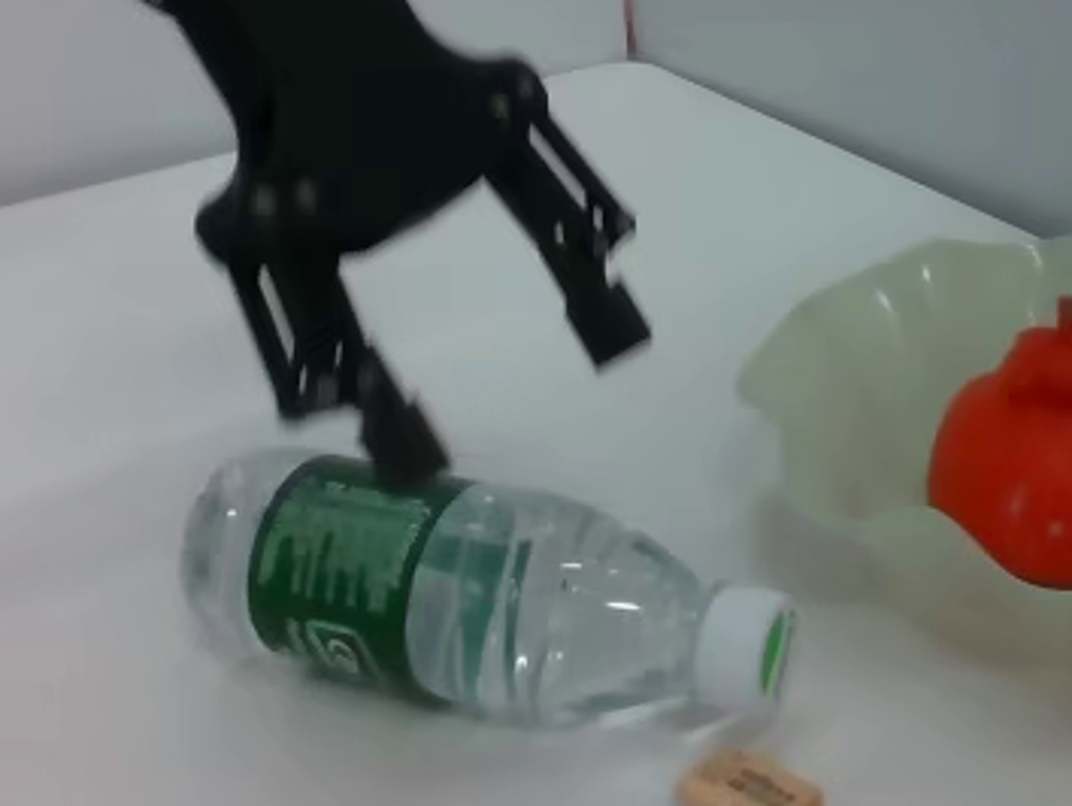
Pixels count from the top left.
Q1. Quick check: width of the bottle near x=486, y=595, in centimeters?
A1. 6.3 cm.

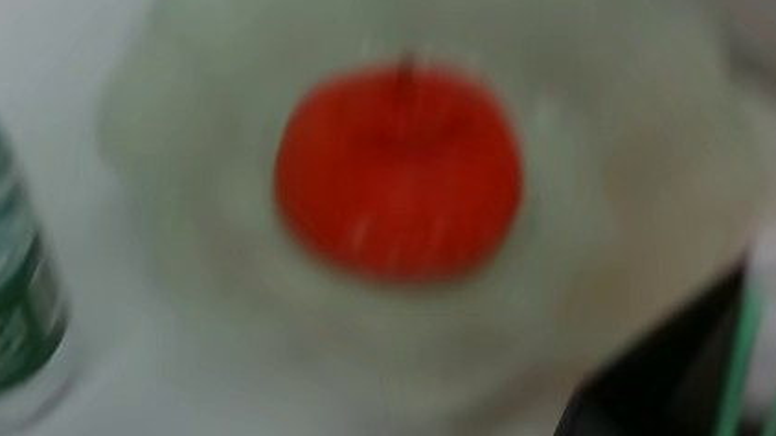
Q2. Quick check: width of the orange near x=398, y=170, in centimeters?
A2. 8.2 cm.

